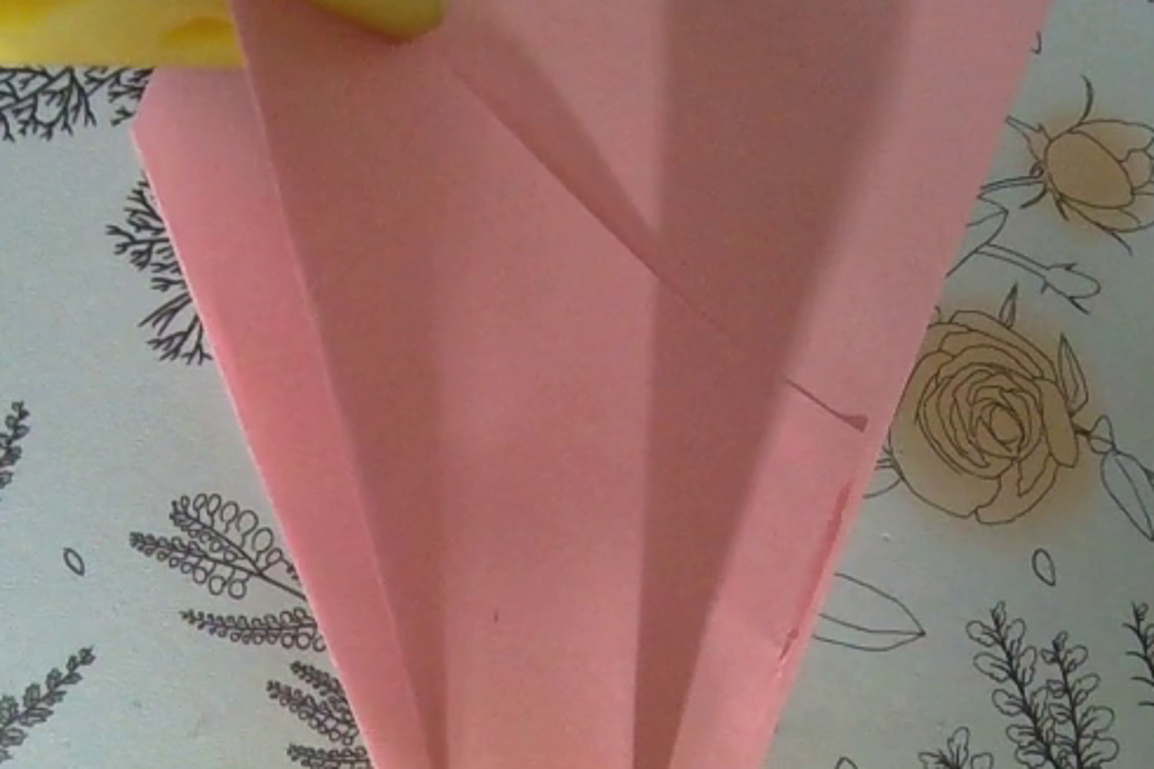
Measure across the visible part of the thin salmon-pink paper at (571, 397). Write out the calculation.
Real span ≈ 8.4 cm
Opposite edges: (180, 250), (851, 503)
Span in pixels = sqrt((851 - 180)^2 + (503 - 250)^2) = 717 px
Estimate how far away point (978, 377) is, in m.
0.116
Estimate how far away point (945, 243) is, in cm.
11.3
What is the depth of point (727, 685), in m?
0.102
